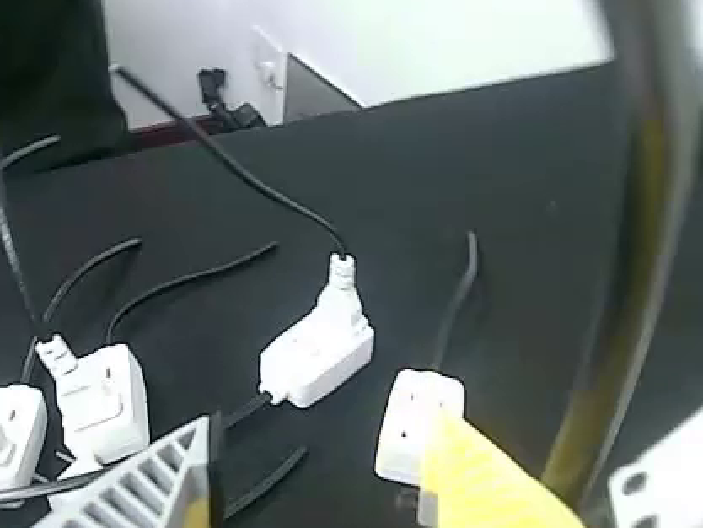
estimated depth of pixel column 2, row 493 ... 273 millimeters.
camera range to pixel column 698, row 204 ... 498 millimeters.
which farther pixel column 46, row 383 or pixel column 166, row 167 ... Pixel column 166, row 167.
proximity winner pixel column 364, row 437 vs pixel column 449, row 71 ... Pixel column 364, row 437.
